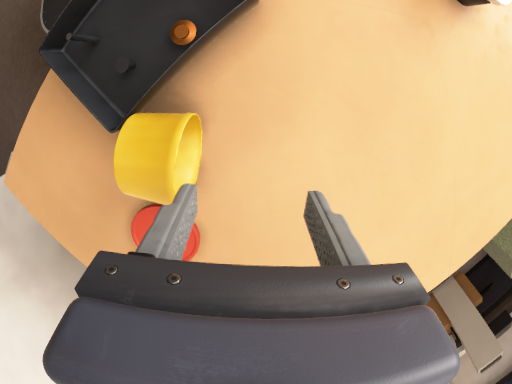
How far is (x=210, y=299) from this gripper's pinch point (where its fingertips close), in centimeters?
10.4

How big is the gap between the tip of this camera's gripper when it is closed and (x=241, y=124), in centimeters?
15.6

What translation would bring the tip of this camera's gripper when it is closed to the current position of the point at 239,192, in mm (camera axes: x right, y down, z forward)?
(-19, -5, 169)

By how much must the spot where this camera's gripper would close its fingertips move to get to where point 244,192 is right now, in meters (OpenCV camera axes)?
(-0.012, -0.005, 0.169)

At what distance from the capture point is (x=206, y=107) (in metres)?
0.282

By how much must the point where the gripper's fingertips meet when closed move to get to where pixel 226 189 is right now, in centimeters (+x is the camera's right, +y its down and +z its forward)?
(-3.6, -0.9, 16.7)

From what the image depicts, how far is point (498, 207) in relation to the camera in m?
0.365

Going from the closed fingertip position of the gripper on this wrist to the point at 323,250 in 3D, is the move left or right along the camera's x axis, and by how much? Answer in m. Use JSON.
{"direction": "right", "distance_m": 0.037}

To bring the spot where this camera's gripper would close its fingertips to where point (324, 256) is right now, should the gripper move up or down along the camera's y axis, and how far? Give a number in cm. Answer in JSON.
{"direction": "down", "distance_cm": 2.6}

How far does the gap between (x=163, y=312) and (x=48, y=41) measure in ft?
1.103

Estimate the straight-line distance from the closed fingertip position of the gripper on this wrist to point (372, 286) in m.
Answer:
0.105

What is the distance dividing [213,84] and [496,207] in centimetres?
59.2

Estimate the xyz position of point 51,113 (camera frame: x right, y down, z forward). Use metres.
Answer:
(-0.295, -0.113, 0.268)

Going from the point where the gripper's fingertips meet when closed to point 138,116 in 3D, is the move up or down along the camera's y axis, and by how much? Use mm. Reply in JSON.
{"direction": "up", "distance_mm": 82}

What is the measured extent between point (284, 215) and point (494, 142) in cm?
40.9

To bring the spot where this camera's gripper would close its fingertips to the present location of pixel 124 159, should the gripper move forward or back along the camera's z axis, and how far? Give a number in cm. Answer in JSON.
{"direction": "forward", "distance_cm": 4.9}

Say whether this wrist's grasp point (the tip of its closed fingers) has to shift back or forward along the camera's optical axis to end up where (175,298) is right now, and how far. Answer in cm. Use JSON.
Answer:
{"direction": "back", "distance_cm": 10.3}

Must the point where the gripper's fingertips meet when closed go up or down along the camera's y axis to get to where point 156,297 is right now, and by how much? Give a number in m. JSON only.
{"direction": "down", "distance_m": 0.023}

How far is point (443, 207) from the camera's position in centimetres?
35.6

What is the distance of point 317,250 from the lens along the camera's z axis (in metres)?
0.130
